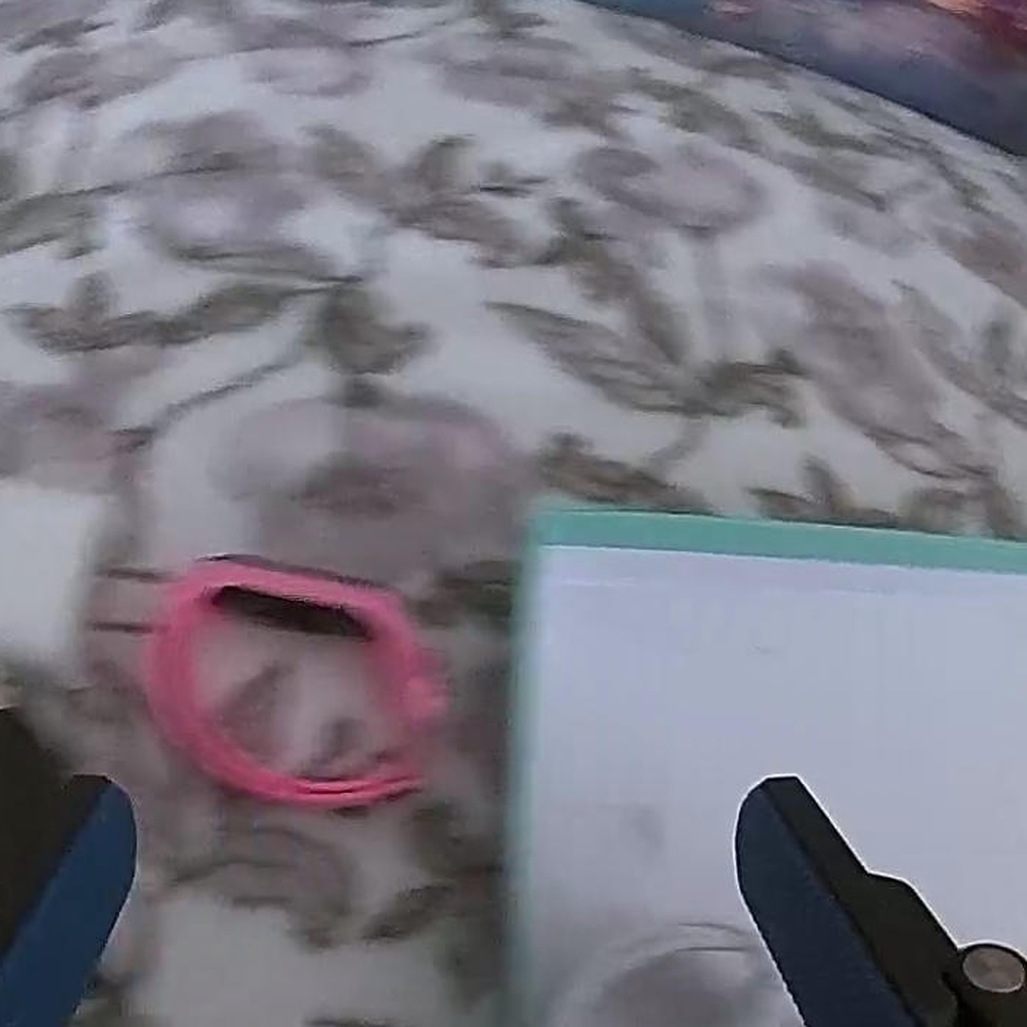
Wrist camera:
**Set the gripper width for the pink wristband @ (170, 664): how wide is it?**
That'd be about 6.2 cm.

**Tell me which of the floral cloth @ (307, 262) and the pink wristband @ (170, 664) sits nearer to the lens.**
The pink wristband, it seems.

